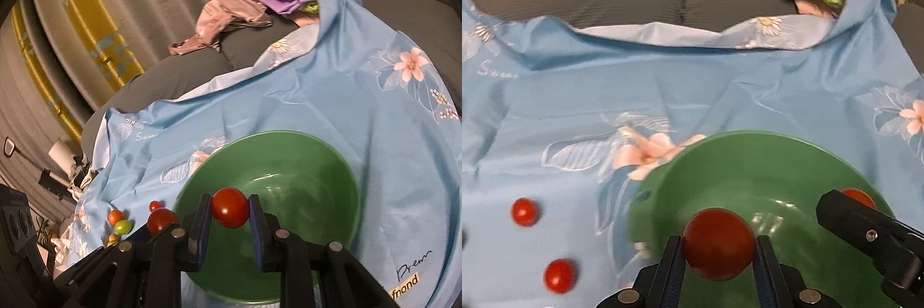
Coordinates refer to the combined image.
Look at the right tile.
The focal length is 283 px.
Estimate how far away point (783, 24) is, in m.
0.509
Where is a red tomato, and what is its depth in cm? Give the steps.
Location: (717, 245)
Edge pixels: (691, 218), (744, 268)
Span in pixels = sqrt((744 - 691)**2 + (268 - 218)**2) = 73 px
Physical span ~ 3.0 cm
Distance = focal length * physical span / span in pixels = 283 * 3.0 / 73 = 11.6 cm
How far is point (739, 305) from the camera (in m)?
0.211
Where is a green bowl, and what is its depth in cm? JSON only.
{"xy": [769, 173], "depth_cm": 27.9}
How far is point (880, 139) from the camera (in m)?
0.481
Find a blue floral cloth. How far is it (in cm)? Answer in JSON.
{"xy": [632, 94], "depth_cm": 39.1}
